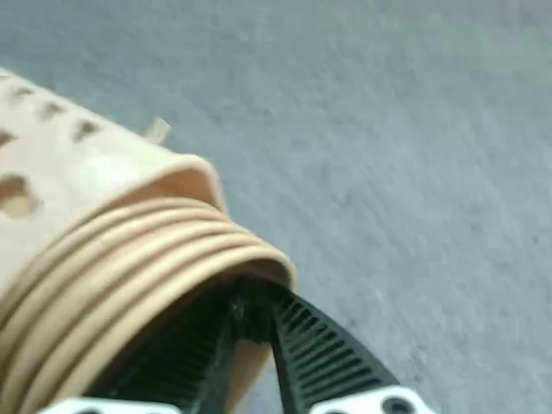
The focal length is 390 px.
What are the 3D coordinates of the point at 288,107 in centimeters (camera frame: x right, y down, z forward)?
(0.2, -5.5, 21.3)

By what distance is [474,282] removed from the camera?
0.631 feet

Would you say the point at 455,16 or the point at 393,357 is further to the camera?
the point at 455,16

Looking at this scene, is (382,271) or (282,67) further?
(282,67)

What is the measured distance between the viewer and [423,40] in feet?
0.84

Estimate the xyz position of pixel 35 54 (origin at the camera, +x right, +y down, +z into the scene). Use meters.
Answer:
(-0.127, -0.077, 0.197)

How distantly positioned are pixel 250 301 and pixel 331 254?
79 mm

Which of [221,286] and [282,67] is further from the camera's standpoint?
[282,67]

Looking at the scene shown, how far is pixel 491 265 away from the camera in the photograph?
19.8 cm

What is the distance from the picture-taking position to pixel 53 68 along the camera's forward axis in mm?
195

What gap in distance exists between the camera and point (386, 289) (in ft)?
0.60

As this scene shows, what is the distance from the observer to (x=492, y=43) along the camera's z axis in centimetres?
26.9

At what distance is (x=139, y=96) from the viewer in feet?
0.65

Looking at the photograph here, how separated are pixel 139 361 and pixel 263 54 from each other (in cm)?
18.8

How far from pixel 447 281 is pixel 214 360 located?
14.0 centimetres

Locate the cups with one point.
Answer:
[130,258]

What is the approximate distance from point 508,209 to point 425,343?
0.304 feet

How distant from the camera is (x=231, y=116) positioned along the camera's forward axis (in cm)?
20.4
